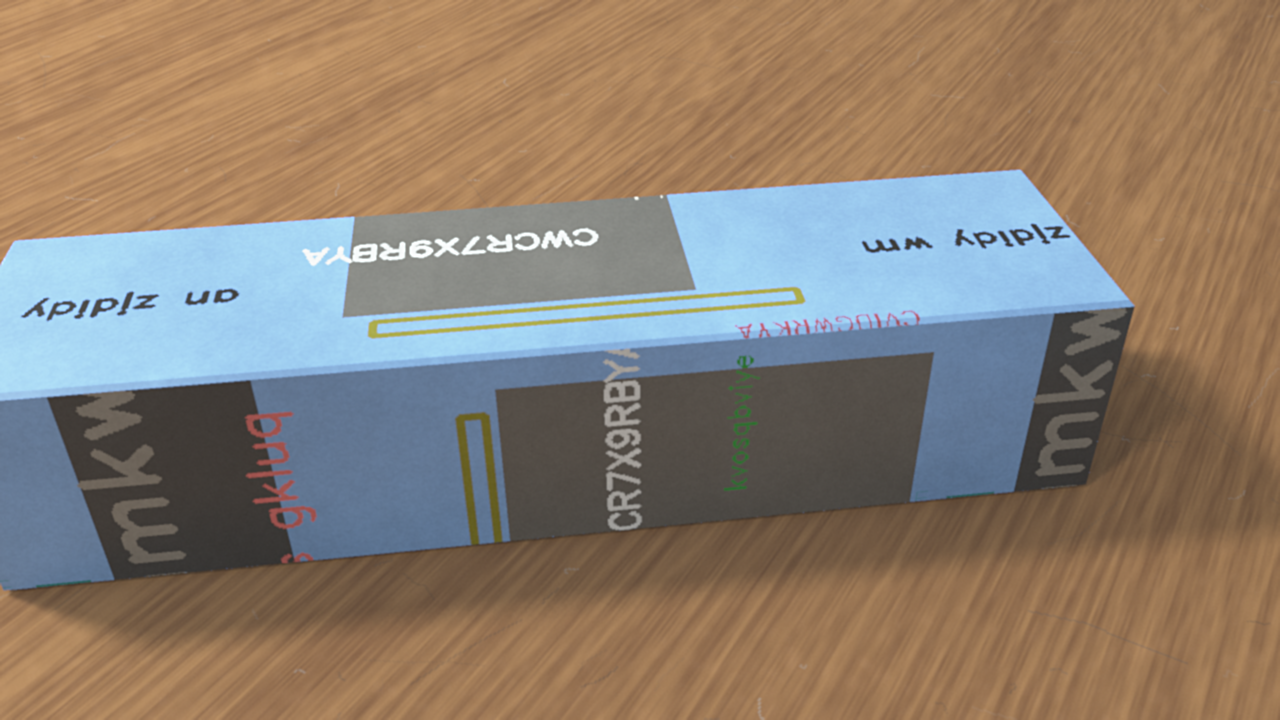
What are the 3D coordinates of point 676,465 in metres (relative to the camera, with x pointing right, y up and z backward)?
(0.006, -0.017, -0.198)

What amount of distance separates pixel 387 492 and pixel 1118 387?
0.463 ft

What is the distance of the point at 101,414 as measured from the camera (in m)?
0.178

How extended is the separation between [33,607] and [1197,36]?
1.184 feet

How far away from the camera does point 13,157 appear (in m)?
0.323

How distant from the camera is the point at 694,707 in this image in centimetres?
17.7

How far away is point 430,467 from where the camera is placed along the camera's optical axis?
19.2cm

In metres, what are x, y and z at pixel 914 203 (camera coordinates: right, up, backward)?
(0.049, 0.028, -0.218)

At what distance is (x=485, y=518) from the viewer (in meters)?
0.200

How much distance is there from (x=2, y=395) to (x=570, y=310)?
83mm

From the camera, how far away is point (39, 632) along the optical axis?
189 millimetres

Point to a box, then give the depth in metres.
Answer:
(540, 372), 0.184 metres

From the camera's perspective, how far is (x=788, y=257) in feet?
0.666

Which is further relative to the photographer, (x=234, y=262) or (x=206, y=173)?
(x=206, y=173)

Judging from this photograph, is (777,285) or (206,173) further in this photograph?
(206,173)

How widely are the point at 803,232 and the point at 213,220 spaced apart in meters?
0.156

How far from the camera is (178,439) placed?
0.599 ft

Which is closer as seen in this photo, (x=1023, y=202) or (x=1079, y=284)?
(x=1079, y=284)
